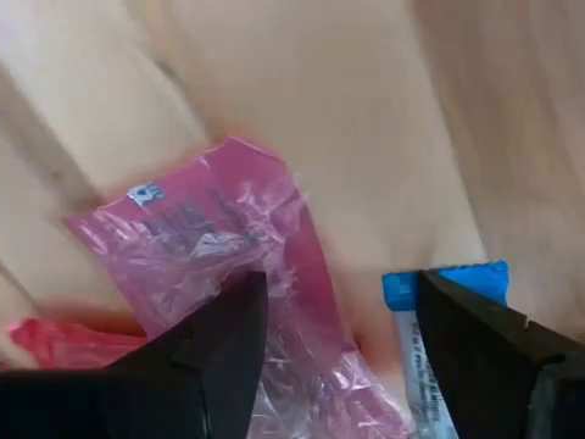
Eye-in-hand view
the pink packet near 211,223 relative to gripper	left by 4 cm / up by 2 cm / forward by 0 cm
